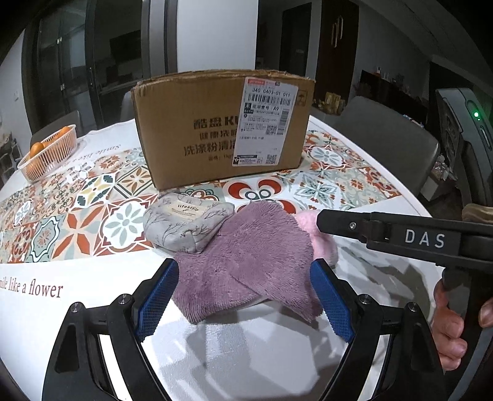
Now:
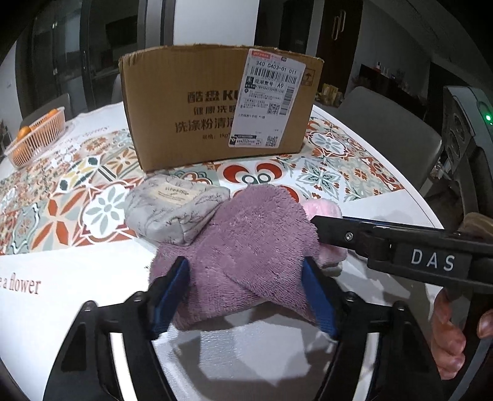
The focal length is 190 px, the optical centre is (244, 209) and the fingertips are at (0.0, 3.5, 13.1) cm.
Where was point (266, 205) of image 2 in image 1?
[263, 218]
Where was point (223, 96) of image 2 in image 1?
[225, 122]
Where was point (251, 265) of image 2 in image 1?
[251, 268]
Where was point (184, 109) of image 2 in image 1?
[191, 134]
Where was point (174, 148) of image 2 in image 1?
[184, 169]
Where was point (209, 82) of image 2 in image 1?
[212, 110]
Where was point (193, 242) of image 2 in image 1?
[203, 250]
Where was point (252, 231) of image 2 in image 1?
[252, 241]
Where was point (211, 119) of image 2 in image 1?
[215, 143]
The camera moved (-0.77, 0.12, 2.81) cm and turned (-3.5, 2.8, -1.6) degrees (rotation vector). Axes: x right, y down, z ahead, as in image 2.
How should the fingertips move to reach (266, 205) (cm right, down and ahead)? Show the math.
Same point in image 1: (263, 218)
Lens distortion: too large to triangulate
Depth: about 12.1 cm
Right of the camera = (x - centre x) * depth / focal length = (266 - 244) * 12.1 / 190 = 1.4 cm
Down from the camera = (y - centre y) * depth / focal length = (205 - 209) * 12.1 / 190 = -0.3 cm
From the fingertips = (right, down, depth) - fingertips = (1.4, -0.3, 12.1) - (0.0, 3.5, 13.1) = (1.4, -3.8, -1.0) cm
Is that point where the fingertips would close? no
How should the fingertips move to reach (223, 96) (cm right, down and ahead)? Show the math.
Same point in image 1: (225, 122)
Lens distortion: too large to triangulate
Depth: about 17.8 cm
Right of the camera: about -2.3 cm
Down from the camera: about -12.2 cm
From the fingertips = (right, down, depth) - fingertips = (-2.3, -12.2, 17.8) - (0.0, 3.5, 13.1) = (-2.3, -15.7, 4.7) cm
Is that point where the fingertips would close? no
